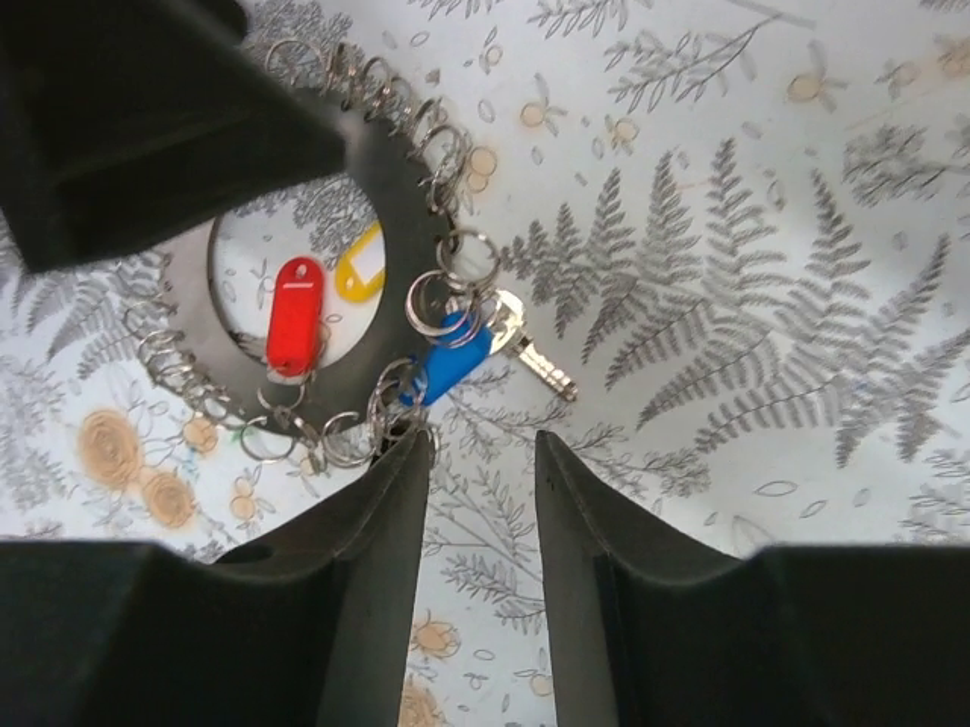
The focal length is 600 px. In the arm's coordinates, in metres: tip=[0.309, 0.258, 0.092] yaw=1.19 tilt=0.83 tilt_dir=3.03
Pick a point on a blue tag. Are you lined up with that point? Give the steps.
Blue tag: pixel (446, 364)
Going straight down, the gripper lands at: (542, 403)
Error right in the picture: about -0.037 m
Error up in the picture: about 0.014 m
Picture right, in the arm's axes = (cos(yaw), sin(yaw)) = (cos(1.19), sin(1.19)) = (0.372, 0.928)
Picture up, in the arm's axes = (-sin(yaw), cos(yaw)) = (-0.928, 0.372)
Move = error right * picture right + error up * picture up = -0.037 * (0.372, 0.928) + 0.014 * (-0.928, 0.372) = (-0.027, -0.029) m
Target = tip + move = (0.309, 0.258) + (-0.027, -0.029) = (0.282, 0.229) m
Distance to move = sqrt((-0.027)^2 + (-0.029)^2) = 0.040 m
Lined up (within 0.02 m)? 0.040 >= 0.02, so no
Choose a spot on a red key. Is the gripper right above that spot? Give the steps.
Red key: pixel (297, 296)
Going straight down, the gripper lands at: (542, 403)
Error right in the picture: about -0.101 m
Error up in the picture: about 0.042 m
Picture right, in the arm's axes = (cos(yaw), sin(yaw)) = (cos(1.19), sin(1.19)) = (0.372, 0.928)
Picture up, in the arm's axes = (-sin(yaw), cos(yaw)) = (-0.928, 0.372)
Move = error right * picture right + error up * picture up = -0.101 * (0.372, 0.928) + 0.042 * (-0.928, 0.372) = (-0.077, -0.078) m
Target = tip + move = (0.309, 0.258) + (-0.077, -0.078) = (0.232, 0.180) m
Distance to move = sqrt((-0.077)^2 + (-0.078)^2) = 0.110 m
Lined up (within 0.02 m)? 0.110 >= 0.02, so no
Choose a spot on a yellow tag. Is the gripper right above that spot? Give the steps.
Yellow tag: pixel (358, 279)
Going straight down, the gripper lands at: (542, 403)
Error right in the picture: about -0.074 m
Error up in the picture: about 0.049 m
Picture right, in the arm's axes = (cos(yaw), sin(yaw)) = (cos(1.19), sin(1.19)) = (0.372, 0.928)
Picture up, in the arm's axes = (-sin(yaw), cos(yaw)) = (-0.928, 0.372)
Move = error right * picture right + error up * picture up = -0.074 * (0.372, 0.928) + 0.049 * (-0.928, 0.372) = (-0.073, -0.050) m
Target = tip + move = (0.309, 0.258) + (-0.073, -0.050) = (0.236, 0.208) m
Distance to move = sqrt((-0.073)^2 + (-0.050)^2) = 0.088 m
Lined up (within 0.02 m)? 0.088 >= 0.02, so no
